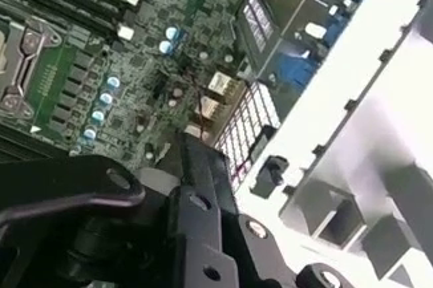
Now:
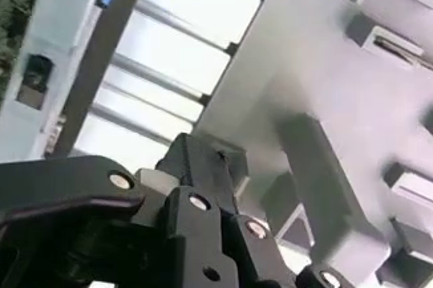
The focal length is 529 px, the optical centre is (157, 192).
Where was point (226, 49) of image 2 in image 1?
[345, 106]
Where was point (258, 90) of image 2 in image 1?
[372, 143]
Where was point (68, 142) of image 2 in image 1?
hidden
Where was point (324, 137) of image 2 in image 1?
out of view
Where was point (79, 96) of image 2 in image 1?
hidden
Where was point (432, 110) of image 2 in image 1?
out of view
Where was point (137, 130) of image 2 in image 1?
hidden
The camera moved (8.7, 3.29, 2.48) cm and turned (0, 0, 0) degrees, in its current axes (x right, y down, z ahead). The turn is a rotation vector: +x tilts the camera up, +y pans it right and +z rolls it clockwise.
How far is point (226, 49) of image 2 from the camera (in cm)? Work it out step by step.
Same point in image 1: (345, 106)
Lens distortion: small
Corrected for the turn = (345, 106) rotated by (0, 0, 0) degrees = (345, 106)
Shift in x = 345 − 226 = 119 px
Pixels from centre = 345 − 157 = 188 px
Depth = (focal length × move right − pixels from centre × move ahead) / shift = (529 × 8.7 − 188 × 2.48) / 119 = (4602.3 − 466.24) / 119 = 4136.06 / 119 = 34.8 cm
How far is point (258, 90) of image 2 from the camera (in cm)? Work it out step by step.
Same point in image 1: (372, 143)
Lens distortion: small
Corrected for the turn = (372, 143) rotated by (0, 0, 0) degrees = (372, 143)
Shift in x = 372 − 258 = 114 px
Pixels from centre = 372 − 157 = 215 px
Depth = (focal length × move right − pixels from centre × move ahead) / shift = (529 × 8.7 − 215 × 2.48) / 114 = (4602.3 − 533.2) / 114 = 4069.1 / 114 = 35.7 cm
